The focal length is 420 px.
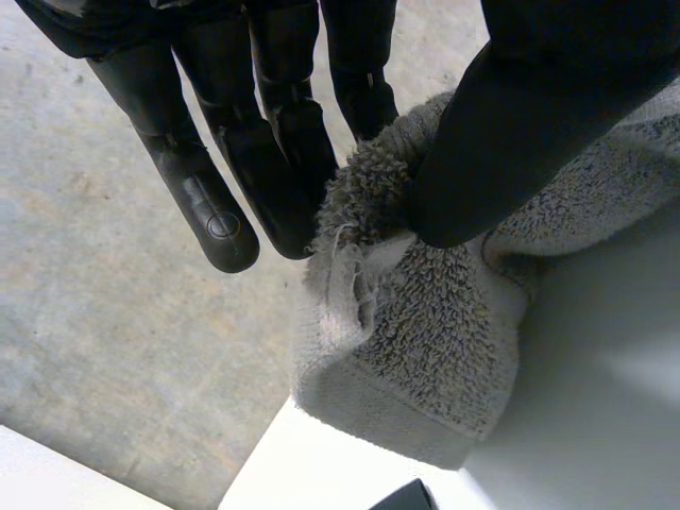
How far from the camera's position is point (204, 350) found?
609 mm

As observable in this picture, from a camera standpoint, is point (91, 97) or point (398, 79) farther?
point (398, 79)

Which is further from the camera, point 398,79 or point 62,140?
point 398,79

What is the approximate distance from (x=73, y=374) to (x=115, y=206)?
0.239 m

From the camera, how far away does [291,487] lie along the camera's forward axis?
16.98 inches

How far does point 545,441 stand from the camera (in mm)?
210

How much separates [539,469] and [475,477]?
0.137 feet

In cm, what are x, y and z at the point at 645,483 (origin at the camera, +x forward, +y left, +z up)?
(16.3, -12.0, -8.9)

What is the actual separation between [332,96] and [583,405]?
55.3cm

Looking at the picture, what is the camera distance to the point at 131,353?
58.6 centimetres

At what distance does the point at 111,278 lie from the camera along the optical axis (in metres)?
0.576

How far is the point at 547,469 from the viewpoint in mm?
200

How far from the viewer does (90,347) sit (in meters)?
0.574

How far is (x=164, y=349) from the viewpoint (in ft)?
1.956

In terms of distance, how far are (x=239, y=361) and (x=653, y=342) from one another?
21.04 inches

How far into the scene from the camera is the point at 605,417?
7.51 inches

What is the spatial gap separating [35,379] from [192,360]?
0.204m

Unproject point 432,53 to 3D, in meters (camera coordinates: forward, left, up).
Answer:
(0.668, -0.148, 0.330)

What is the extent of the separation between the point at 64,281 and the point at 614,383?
626 mm

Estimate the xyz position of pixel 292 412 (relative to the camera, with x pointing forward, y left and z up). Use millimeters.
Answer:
(578, 67, -214)
